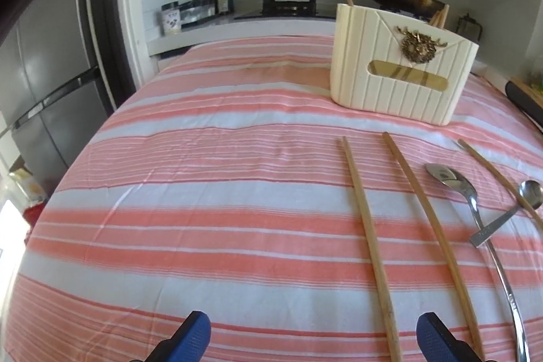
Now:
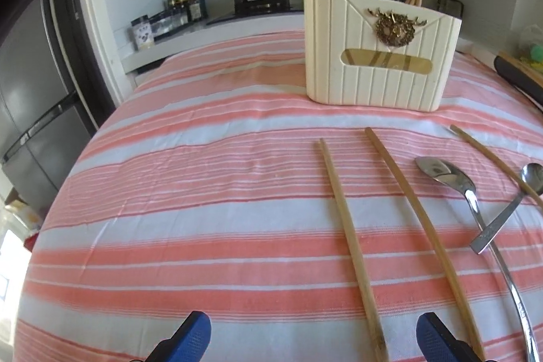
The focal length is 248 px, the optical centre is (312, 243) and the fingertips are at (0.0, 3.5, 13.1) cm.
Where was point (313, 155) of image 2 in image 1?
[335, 150]
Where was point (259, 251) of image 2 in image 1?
[284, 224]
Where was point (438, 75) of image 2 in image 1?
[452, 94]
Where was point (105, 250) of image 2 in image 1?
[127, 212]
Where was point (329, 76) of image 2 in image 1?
[354, 83]
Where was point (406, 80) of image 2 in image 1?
[423, 94]
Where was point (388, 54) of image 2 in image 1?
[408, 69]
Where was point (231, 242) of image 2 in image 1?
[258, 214]
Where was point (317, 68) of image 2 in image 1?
[344, 74]
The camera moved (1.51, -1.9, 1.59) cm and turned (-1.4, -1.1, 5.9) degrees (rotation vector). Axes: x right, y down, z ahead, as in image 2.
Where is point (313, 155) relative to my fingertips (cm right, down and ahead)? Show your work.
In image 1: (335, 150)
Lens distortion: too large to triangulate
Depth by eye ≈ 18.6 cm
Right of the camera ≈ 0.1 cm
Down from the camera ≈ -6.9 cm
Offset = (right, down, depth) - fingertips = (0.1, -6.9, 18.6) - (0.0, 3.5, 13.1) = (0.1, -10.4, 5.5) cm
Between the fingers? no
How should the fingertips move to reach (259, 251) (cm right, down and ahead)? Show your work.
In image 1: (284, 224)
Lens distortion: small
With the camera's turn undone = (284, 224) rotated by (1.4, 1.1, -5.9) degrees = (287, 221)
Disparity in y = 221 - 251 = -30 px
Pixels from centre = 221 - 243 = -22 px
Depth = (focal length × move down - pixels from centre × move ahead) / disparity = (248 × (-1.9) - (-22) × 1.59) / (-30) = (-471.2 - (-34.98)) / (-30) = -436.22 / (-30) = 14.5 cm
Right of the camera = (x - centre x) × depth / focal length = (259 - 312) × 14.5 / 248 = -3.1 cm
Down from the camera = (y - centre y) × depth / focal length = (251 - 243) × 14.5 / 248 = 0.5 cm
Offset = (right, down, depth) - fingertips = (-3.1, 0.5, 14.5) - (0.0, 3.5, 13.1) = (-3.1, -3.0, 1.4) cm
Between the fingers? no
